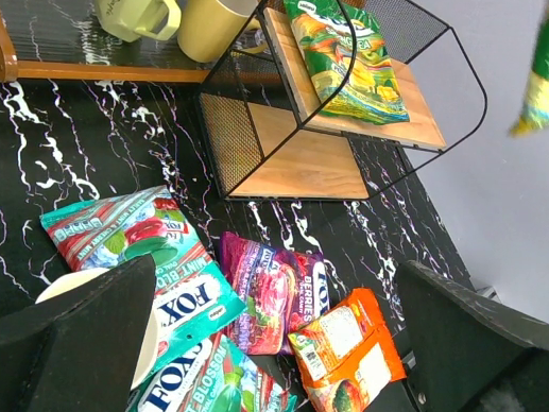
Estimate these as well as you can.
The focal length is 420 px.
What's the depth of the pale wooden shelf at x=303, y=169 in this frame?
617 millimeters.
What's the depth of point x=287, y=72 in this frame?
430 millimeters.
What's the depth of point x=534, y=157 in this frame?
758 millimeters.
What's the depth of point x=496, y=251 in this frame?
832 millimeters.
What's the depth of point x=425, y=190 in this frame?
863 millimeters.
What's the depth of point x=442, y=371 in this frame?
107 millimeters.
